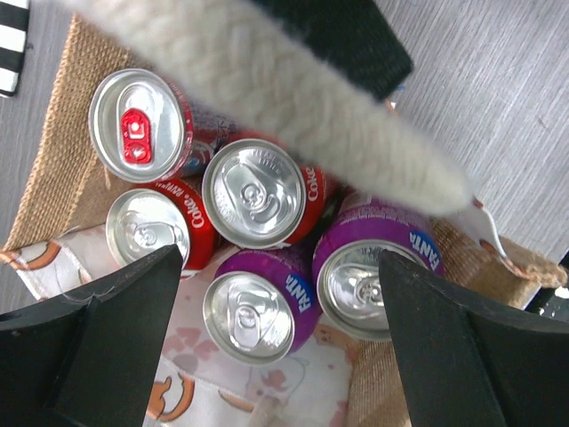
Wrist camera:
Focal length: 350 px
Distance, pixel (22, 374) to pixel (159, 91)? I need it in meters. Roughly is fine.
0.12

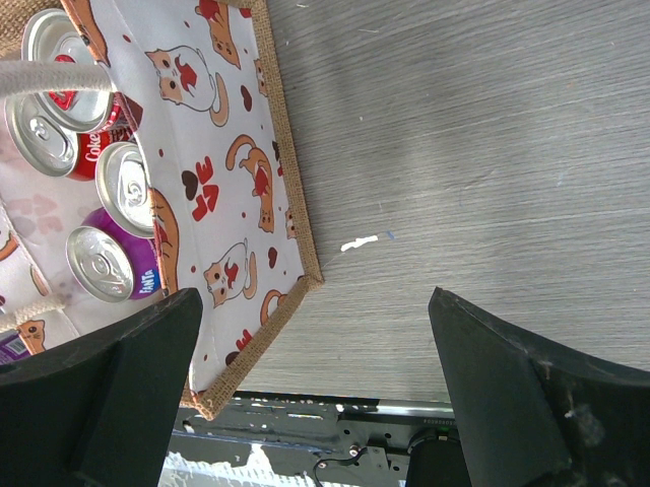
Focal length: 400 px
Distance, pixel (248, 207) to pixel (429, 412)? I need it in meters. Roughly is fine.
0.24

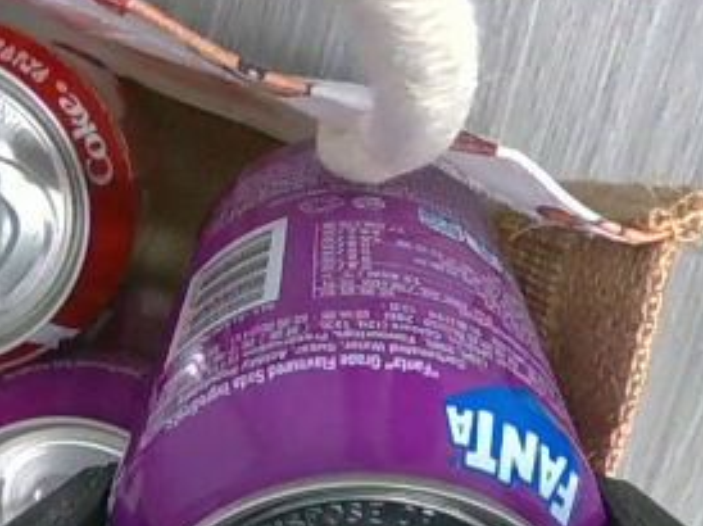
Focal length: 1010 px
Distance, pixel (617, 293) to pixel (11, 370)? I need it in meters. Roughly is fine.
0.11

